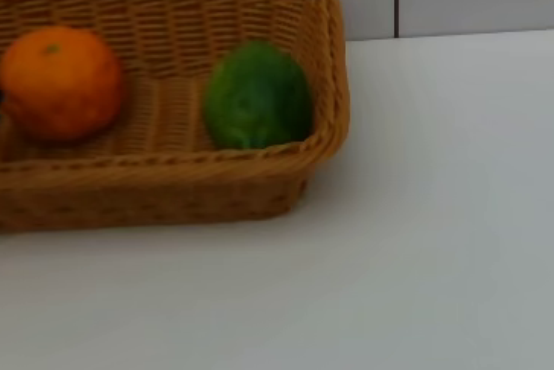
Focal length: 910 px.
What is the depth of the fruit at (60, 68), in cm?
54.9
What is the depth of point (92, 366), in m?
0.470
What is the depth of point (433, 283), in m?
0.500
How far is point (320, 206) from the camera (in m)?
0.547
